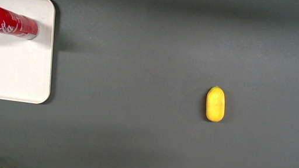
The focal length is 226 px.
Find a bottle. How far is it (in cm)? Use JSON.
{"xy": [14, 22], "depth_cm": 47.7}
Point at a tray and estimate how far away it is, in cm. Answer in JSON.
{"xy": [20, 71], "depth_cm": 56.6}
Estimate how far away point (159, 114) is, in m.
0.584
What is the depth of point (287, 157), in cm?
60.3
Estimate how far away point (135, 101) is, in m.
0.579
